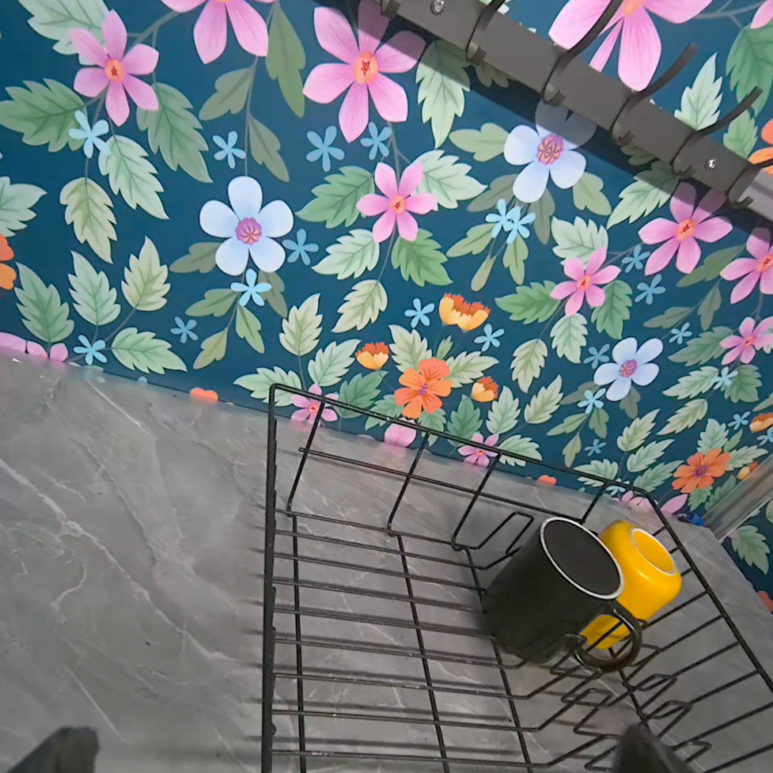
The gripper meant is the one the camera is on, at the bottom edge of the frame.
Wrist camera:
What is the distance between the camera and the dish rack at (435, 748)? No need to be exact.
0.41 m.
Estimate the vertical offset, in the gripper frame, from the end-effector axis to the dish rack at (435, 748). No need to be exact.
Down by 0.29 m.
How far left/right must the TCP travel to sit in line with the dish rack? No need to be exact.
Right by 0.07 m.
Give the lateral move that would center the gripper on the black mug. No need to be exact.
Right by 0.17 m.
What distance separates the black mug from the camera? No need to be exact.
0.43 m.
